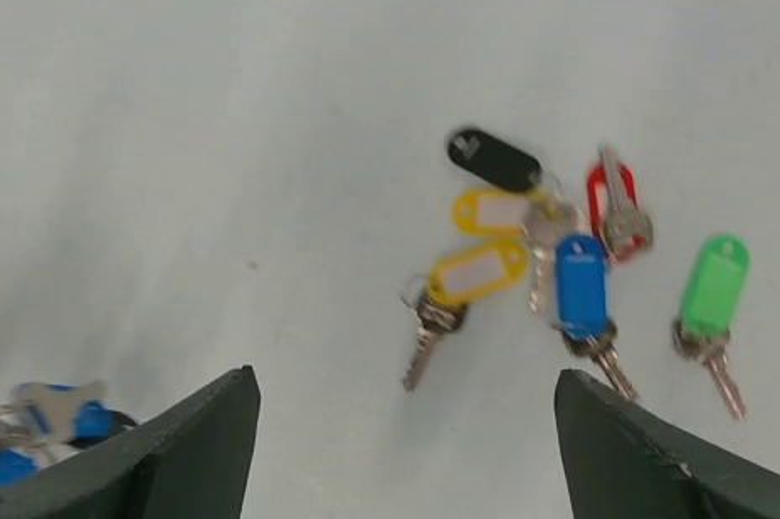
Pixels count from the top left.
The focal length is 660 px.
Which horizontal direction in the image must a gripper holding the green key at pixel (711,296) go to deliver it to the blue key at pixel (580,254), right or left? left
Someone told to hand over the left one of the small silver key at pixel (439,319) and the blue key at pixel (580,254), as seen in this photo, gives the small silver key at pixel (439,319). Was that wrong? no
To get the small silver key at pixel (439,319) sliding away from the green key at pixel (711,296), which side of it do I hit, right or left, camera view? right
